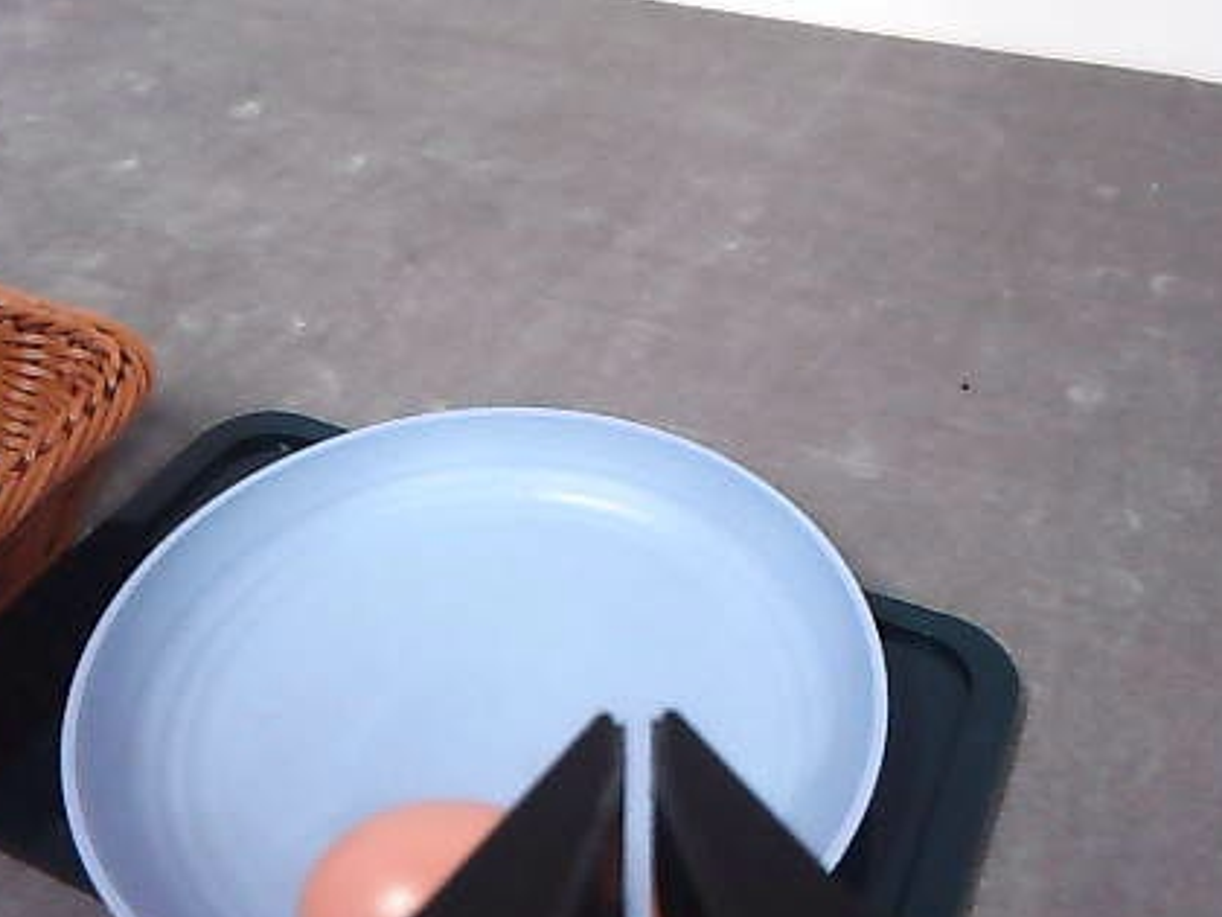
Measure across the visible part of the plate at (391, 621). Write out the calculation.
True span ≈ 19.5 cm
Edges: (65, 720), (885, 713)
Span in pixels = √((885 − 65)² + (720 − 713)²) = 820 px
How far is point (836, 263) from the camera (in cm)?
52.5
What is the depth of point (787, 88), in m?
0.65
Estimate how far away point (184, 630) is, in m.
0.35
